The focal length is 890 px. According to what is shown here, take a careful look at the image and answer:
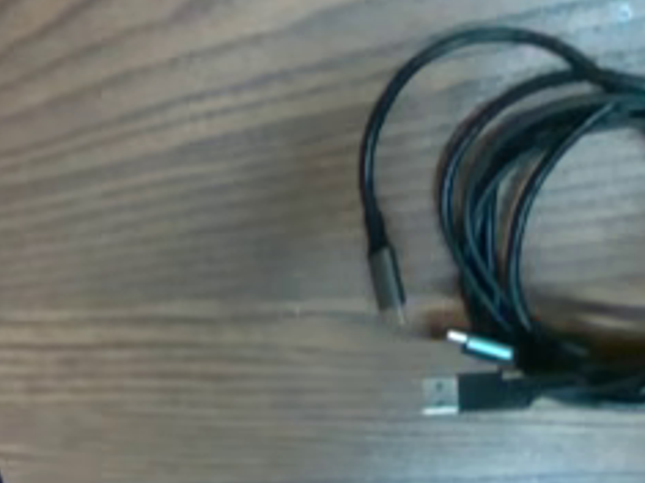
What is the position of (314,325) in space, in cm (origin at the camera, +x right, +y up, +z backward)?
(-0.2, -3.2, -34.6)

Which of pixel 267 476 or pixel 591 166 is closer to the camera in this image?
pixel 591 166

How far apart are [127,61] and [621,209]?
0.627ft

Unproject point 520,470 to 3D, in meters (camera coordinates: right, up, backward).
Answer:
(0.077, -0.089, -0.343)

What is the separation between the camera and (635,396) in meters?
0.327

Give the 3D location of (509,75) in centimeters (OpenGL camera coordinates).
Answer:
(6.8, 6.1, -31.9)

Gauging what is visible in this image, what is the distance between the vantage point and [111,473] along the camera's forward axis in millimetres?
369

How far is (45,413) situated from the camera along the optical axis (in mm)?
369

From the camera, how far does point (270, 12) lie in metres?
0.329

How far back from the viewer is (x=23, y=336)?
365 millimetres

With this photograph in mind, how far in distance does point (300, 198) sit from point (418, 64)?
0.067 meters

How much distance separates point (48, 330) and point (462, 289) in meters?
0.160

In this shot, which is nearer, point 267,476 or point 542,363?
point 542,363

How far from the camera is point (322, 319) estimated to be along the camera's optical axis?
345mm

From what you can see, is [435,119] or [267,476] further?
[267,476]

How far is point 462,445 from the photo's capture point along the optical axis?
34.5 cm

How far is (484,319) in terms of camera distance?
13.12 inches

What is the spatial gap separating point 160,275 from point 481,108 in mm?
137

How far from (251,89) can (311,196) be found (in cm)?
4.5

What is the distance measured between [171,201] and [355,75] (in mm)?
84

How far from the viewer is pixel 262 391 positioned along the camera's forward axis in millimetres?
354
